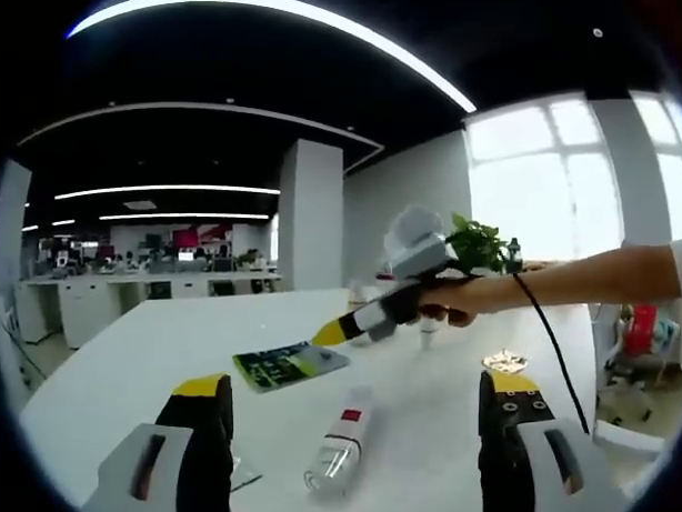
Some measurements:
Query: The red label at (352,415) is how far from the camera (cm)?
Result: 16
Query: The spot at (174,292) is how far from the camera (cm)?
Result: 183
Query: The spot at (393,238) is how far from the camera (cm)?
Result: 26
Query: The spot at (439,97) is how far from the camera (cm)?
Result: 209
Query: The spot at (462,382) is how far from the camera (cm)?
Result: 24
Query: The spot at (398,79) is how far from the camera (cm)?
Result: 191
